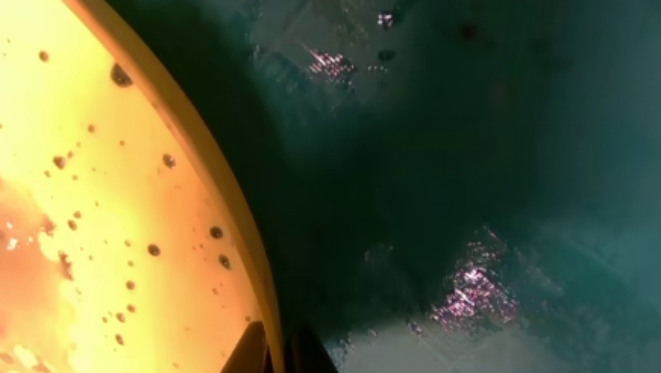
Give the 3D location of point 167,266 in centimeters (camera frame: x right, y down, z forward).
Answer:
(-3.2, 1.5, 9.3)

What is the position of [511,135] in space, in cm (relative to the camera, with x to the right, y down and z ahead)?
(2.7, -0.8, 7.6)

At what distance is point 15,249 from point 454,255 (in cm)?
8.9

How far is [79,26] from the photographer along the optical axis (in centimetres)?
7.7

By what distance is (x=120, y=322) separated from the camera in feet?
0.332

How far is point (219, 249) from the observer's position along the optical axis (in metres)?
0.089

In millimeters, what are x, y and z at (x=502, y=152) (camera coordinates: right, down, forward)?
(26, -5, 78)

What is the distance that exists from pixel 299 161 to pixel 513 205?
3.5 centimetres

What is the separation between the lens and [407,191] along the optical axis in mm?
83

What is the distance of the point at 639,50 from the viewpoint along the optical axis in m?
0.069

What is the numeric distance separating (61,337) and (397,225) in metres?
0.080

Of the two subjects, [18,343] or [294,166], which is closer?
[294,166]

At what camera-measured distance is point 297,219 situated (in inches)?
3.49

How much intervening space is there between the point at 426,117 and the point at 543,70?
1.7 cm

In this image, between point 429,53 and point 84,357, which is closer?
point 429,53

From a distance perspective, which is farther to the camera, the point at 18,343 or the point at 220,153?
the point at 18,343

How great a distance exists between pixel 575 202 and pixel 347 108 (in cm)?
3.8

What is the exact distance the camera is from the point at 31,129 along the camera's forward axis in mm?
87

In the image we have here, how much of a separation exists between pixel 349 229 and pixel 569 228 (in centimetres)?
3.5

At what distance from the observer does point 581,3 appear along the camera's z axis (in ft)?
0.222

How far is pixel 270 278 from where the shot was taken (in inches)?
3.65
